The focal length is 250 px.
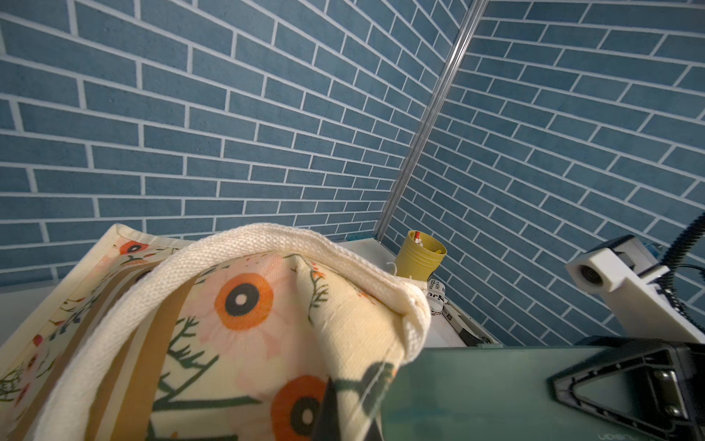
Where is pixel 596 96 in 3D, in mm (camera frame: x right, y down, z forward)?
(585, -305, 572)

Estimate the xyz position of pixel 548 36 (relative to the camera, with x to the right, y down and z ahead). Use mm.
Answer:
(514, -473, 623)

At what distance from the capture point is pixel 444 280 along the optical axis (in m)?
0.860

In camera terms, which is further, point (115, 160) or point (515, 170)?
point (515, 170)

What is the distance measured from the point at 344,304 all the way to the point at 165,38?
47.0 centimetres

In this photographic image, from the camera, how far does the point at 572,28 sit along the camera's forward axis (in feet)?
1.940

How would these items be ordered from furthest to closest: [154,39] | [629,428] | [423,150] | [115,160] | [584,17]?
[423,150] > [584,17] > [115,160] > [154,39] > [629,428]

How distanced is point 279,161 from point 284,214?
142 millimetres

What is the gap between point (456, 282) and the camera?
0.831 meters

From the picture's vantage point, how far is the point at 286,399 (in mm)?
92

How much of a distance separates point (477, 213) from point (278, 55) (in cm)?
67.3

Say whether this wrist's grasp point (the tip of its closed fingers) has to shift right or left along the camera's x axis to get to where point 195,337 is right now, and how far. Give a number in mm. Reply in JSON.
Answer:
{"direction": "left", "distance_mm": 65}

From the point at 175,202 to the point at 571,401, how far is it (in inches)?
23.94

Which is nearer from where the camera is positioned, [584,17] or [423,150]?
[584,17]

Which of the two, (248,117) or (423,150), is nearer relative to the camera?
(248,117)

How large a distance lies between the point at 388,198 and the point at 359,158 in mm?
261

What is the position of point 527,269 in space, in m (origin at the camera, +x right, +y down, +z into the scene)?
(0.515, 0.088, 0.692)

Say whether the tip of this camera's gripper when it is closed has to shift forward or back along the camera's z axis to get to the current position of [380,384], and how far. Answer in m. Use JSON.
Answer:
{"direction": "back", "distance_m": 0.017}

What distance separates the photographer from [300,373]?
96 millimetres

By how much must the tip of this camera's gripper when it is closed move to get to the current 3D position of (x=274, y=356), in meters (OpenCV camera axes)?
(-0.029, -0.005, 0.006)

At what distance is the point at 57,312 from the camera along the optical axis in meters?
0.193

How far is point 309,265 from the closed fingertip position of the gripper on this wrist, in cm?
4.8

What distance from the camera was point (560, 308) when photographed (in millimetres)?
646

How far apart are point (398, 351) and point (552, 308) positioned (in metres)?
0.797

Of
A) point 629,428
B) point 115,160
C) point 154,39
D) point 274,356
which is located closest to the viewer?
point 274,356

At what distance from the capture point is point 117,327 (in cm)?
10.5

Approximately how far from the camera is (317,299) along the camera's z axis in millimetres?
102
